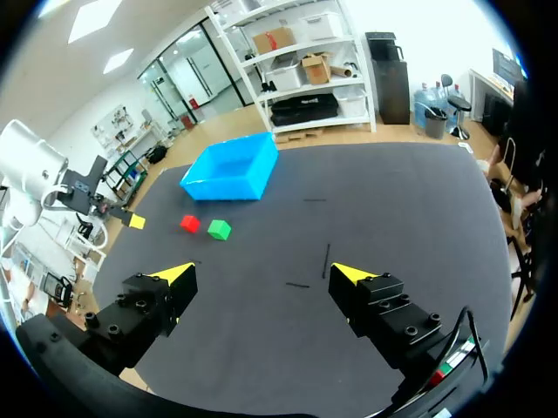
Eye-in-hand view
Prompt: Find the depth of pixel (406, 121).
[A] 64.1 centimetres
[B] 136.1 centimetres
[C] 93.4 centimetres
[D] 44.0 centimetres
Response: B

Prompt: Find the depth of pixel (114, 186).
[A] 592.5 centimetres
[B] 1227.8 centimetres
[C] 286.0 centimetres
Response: C

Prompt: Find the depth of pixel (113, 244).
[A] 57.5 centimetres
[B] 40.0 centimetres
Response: A

